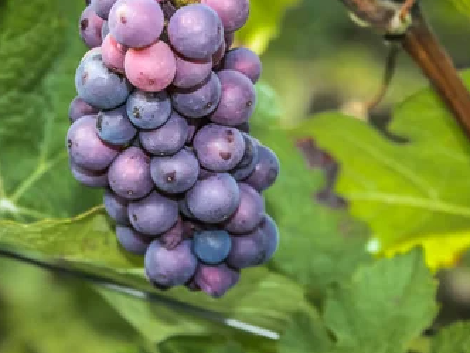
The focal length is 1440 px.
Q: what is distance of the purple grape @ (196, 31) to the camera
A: The distance from the camera to the purple grape @ (196, 31) is 34.8 centimetres.
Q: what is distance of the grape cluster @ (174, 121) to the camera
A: The distance from the camera to the grape cluster @ (174, 121) is 36.9 centimetres.
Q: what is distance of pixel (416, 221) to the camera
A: The distance from the camera to pixel (416, 221) is 56.9 centimetres.
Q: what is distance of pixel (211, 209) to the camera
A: The distance from the camera to pixel (211, 209) is 37.3 centimetres.
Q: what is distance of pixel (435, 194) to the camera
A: The distance from the camera to pixel (435, 194) is 55.9 centimetres.
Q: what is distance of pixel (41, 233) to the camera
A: The distance from the camera to pixel (41, 233) is 41.8 centimetres.
